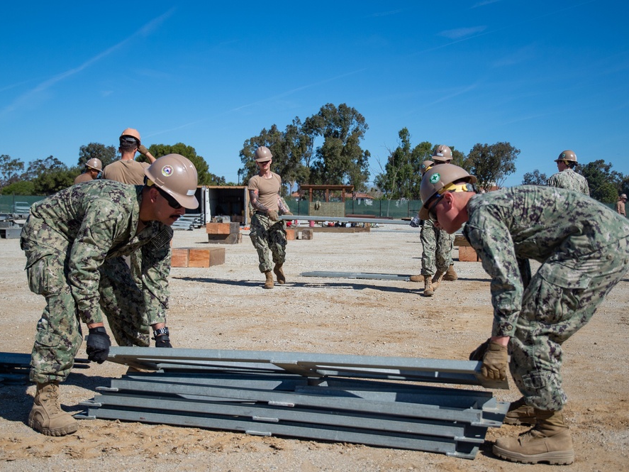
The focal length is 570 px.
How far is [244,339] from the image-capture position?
20.7 feet

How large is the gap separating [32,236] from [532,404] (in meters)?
3.45

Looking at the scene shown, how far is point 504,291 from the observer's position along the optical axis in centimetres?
320

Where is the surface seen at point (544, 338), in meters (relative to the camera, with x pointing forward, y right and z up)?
(3.31, 1.35, -0.60)

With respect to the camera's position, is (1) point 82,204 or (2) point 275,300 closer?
(1) point 82,204

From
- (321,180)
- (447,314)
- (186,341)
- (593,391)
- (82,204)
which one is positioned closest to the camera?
(82,204)

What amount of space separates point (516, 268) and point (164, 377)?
255cm

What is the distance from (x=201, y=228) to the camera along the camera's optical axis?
37.1 m

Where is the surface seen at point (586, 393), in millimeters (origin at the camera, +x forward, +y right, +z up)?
(4577, 2200, -1272)

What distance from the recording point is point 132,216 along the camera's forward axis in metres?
3.97

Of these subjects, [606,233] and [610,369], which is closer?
[606,233]

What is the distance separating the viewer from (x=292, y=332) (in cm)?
666

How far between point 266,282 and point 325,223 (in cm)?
2855

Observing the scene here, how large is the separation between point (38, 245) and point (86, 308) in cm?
58

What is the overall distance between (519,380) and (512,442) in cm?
40

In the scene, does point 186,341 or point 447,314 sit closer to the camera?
point 186,341

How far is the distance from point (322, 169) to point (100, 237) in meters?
74.9

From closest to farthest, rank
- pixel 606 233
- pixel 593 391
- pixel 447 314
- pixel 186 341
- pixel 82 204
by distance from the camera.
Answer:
pixel 606 233
pixel 82 204
pixel 593 391
pixel 186 341
pixel 447 314

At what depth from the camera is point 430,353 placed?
18.8 feet

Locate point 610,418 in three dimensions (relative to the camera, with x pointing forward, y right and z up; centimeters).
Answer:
(405, 212, -130)

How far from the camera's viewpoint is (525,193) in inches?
136

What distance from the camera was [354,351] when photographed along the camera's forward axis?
18.8 ft

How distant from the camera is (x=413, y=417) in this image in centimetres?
350
